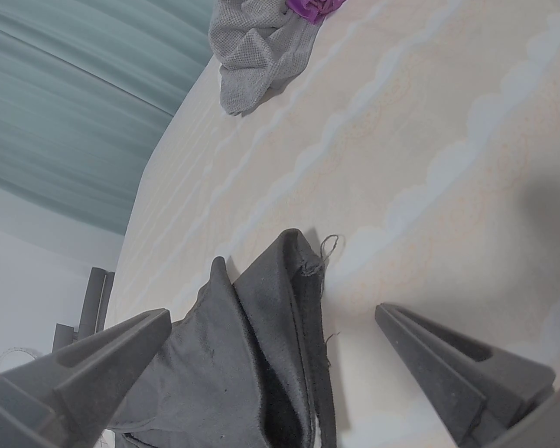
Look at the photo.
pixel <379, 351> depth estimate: 3.4 inches
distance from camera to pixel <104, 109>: 46.9 inches
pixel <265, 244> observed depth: 6.3 inches
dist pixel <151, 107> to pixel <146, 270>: 55.3 inches
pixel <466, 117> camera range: 3.2 inches
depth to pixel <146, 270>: 15.4 inches
